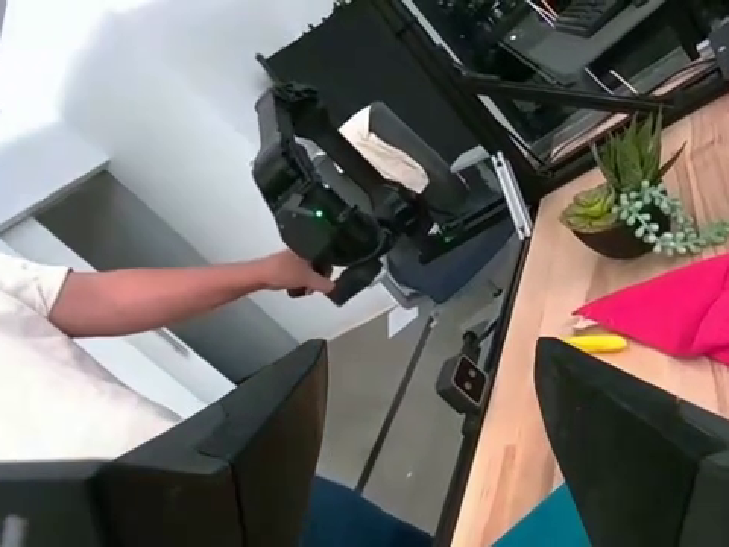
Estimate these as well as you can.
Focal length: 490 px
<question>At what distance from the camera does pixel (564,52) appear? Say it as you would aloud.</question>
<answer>Four feet</answer>
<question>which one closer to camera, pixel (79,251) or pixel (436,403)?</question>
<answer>Pixel (436,403)</answer>
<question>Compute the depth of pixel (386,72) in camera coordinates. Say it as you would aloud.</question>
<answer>Eleven feet</answer>
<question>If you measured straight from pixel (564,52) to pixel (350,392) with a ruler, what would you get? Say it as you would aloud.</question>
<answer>Eight feet</answer>
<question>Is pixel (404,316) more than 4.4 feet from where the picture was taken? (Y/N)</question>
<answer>Y</answer>
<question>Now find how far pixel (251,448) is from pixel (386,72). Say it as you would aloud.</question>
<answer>Twelve feet</answer>
